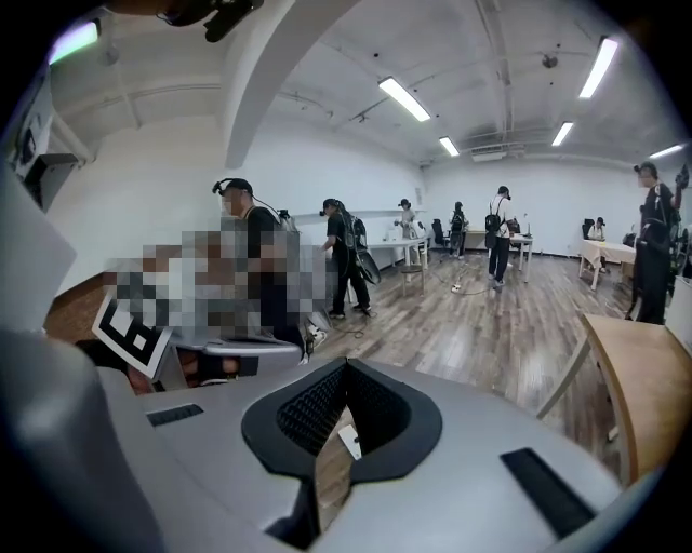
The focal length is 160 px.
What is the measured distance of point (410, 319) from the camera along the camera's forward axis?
186.3cm

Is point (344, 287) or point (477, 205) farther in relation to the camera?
point (477, 205)

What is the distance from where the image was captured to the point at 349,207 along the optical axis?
2.81m

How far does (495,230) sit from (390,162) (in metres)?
2.83

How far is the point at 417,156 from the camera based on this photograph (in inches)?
152.58

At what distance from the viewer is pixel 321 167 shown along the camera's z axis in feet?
7.48

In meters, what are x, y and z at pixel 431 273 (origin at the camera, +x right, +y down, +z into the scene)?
(1.720, -0.080, 3.200)

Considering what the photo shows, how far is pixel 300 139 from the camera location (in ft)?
6.35

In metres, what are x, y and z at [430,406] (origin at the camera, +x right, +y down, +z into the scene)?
(0.034, 0.055, 0.054)

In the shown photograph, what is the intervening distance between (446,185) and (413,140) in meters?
1.82

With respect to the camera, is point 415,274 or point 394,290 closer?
point 394,290

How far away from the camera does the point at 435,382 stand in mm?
71

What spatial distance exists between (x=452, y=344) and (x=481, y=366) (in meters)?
0.36

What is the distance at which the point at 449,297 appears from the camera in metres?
2.17

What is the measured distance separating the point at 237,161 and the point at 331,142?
171.3cm

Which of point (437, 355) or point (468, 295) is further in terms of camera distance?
point (468, 295)

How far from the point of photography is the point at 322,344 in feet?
5.47
